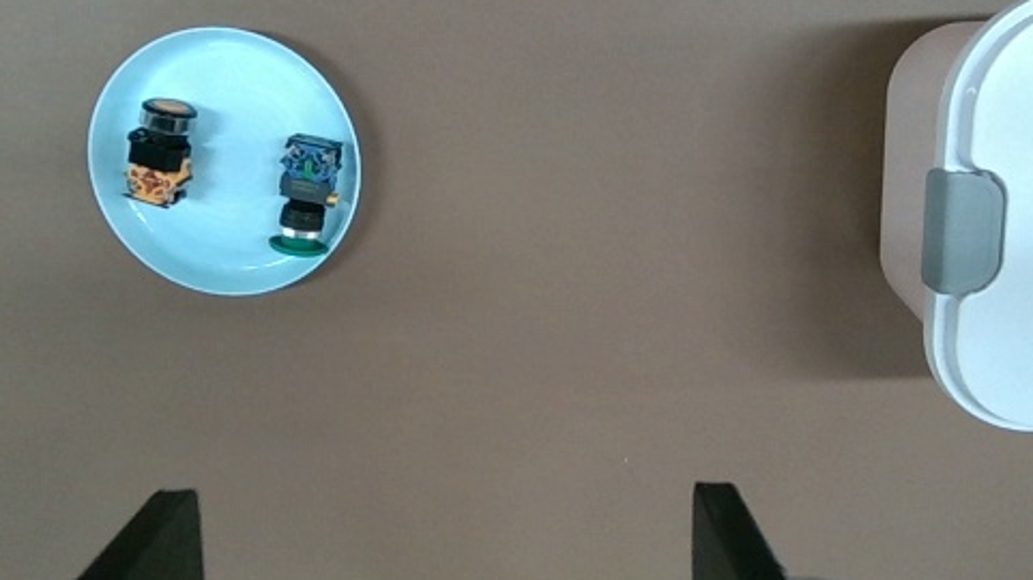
The estimated depth of the orange switch from the camera is 547 mm.
For the plate, the width is 184 mm.
The distance from the camera to the plate is 593 mm.
